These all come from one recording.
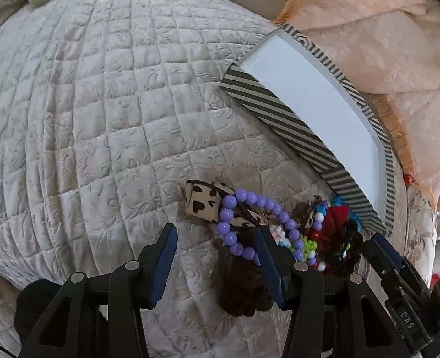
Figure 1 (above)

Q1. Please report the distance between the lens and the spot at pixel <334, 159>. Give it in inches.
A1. It's about 6.8 inches away.

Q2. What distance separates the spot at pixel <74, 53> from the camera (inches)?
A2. Roughly 5.2 inches.

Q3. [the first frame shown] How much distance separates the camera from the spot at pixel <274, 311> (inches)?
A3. Somewhere near 5.8 inches.

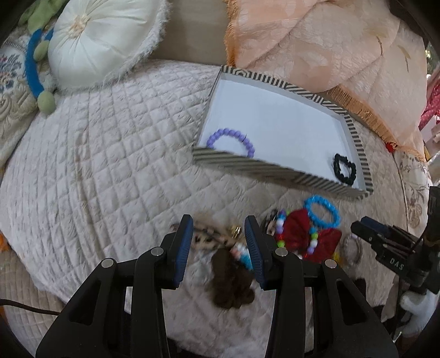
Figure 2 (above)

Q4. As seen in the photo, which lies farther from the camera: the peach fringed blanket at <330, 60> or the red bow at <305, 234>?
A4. I think the peach fringed blanket.

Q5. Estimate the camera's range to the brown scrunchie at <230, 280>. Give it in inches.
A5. Approximately 5.9 inches.

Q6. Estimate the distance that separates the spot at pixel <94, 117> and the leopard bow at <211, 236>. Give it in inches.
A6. About 12.1 inches.

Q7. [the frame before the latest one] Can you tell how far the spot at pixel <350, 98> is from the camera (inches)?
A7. 11.6 inches from the camera.

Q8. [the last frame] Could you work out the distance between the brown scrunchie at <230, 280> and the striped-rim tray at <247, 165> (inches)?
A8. I'd say 5.6 inches.

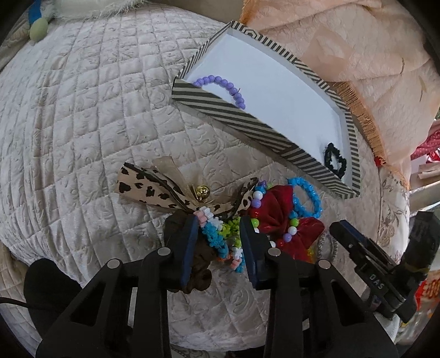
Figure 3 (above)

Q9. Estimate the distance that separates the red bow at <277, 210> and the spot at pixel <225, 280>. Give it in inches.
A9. Looks like 3.5 inches.

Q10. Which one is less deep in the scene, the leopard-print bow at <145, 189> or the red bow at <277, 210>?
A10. The leopard-print bow is closer to the camera.

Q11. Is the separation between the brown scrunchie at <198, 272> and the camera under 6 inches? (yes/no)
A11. Yes.

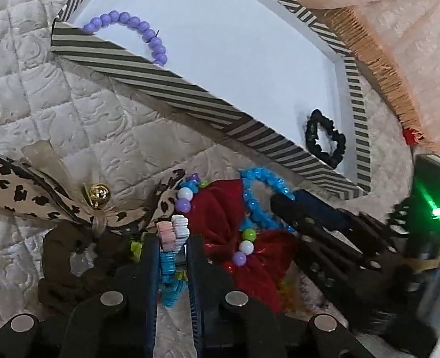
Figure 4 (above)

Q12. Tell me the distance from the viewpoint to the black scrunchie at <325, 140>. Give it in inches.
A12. It's roughly 12.7 inches from the lens.

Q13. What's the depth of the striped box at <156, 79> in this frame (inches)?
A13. It's about 7.2 inches away.

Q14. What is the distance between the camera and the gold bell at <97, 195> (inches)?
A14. Its depth is about 6.2 inches.

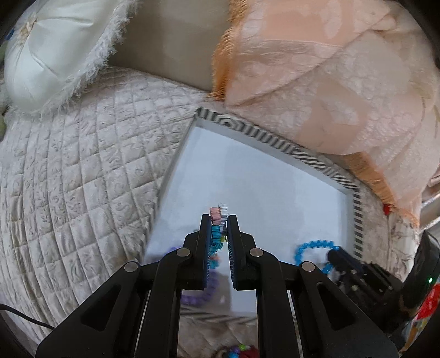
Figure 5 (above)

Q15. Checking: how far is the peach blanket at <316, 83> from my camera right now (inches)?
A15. 7.9 inches from the camera.

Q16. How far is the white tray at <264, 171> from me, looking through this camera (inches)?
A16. The white tray at <264, 171> sits about 9.2 inches away.

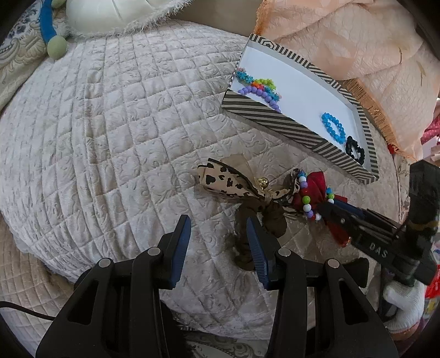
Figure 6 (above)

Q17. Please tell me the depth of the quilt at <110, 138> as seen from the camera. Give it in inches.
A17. Somewhere near 6.5 inches.

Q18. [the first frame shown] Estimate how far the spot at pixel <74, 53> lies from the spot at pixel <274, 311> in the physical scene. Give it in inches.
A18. Roughly 13.3 inches in a straight line.

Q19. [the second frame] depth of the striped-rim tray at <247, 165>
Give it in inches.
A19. 8.6 inches, roughly.

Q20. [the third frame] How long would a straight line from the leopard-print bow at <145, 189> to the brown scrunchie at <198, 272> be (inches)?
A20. They're about 3.1 inches apart.

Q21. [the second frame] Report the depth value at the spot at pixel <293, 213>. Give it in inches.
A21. The camera is 7.5 inches from the spot at pixel <293, 213>.

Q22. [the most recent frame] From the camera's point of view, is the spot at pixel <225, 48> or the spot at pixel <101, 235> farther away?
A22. The spot at pixel <225, 48> lies farther out.

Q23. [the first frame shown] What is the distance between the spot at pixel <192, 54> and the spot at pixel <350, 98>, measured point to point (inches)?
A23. Approximately 12.1 inches.

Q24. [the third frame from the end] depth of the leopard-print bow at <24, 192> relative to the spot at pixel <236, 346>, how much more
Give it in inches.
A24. The leopard-print bow at <24, 192> is farther by 2.1 inches.

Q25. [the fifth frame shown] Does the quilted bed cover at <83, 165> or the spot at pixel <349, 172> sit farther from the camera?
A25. The spot at pixel <349, 172> is deeper.

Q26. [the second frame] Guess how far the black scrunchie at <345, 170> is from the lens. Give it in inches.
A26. Around 10.5 inches.

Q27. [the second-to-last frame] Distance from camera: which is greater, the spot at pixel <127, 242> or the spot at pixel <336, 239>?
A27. The spot at pixel <336, 239> is more distant.

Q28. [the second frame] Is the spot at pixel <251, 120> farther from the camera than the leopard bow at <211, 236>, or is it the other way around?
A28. That would be the spot at pixel <251, 120>.

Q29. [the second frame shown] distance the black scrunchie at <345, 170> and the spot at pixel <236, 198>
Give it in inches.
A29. 9.4 inches

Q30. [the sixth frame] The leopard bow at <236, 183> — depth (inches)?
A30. It's 6.2 inches away.

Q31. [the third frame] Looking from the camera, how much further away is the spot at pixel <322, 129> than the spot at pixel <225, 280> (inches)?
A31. The spot at pixel <322, 129> sits 4.7 inches further back.

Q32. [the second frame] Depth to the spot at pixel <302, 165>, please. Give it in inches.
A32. Depth: 10.0 inches.

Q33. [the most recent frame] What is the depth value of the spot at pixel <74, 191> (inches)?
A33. 5.4 inches from the camera.

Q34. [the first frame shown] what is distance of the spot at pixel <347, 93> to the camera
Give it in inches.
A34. Roughly 11.5 inches.

